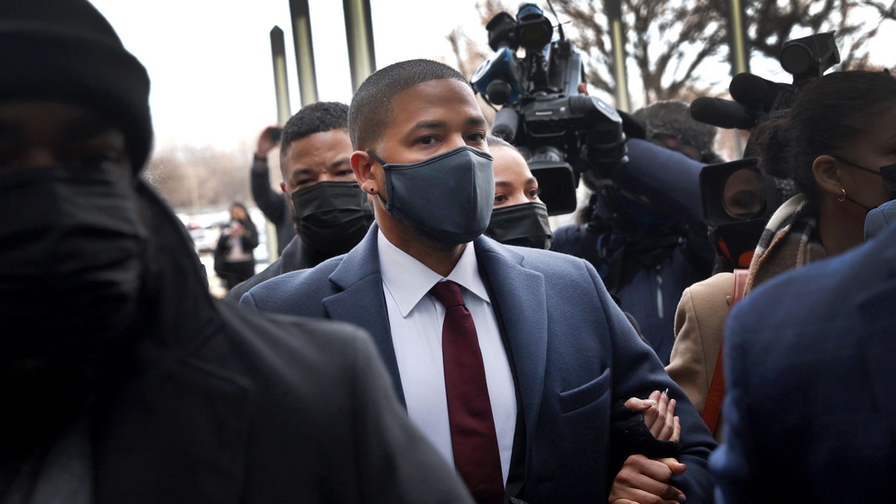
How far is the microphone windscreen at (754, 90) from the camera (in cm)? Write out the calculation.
Opposite edges: (729, 83), (775, 101)
Real size ≈ 16.4 cm
Size in the image = √((775 − 729)² + (101 − 83)²) = 49 px
Focal length ≈ 910 px
Distance from the camera = focal length × real size / size in the image = 910 × 16.4 / 49 = 304.6 cm
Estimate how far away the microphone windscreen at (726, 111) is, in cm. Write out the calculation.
Opposite edges: (689, 107), (752, 120)
Real size ≈ 21.6 cm
Size in the image = √((752 − 689)² + (120 − 107)²) = 64 px
Distance from the camera = focal length × real size / size in the image = 910 × 21.6 / 64 = 307.1 cm
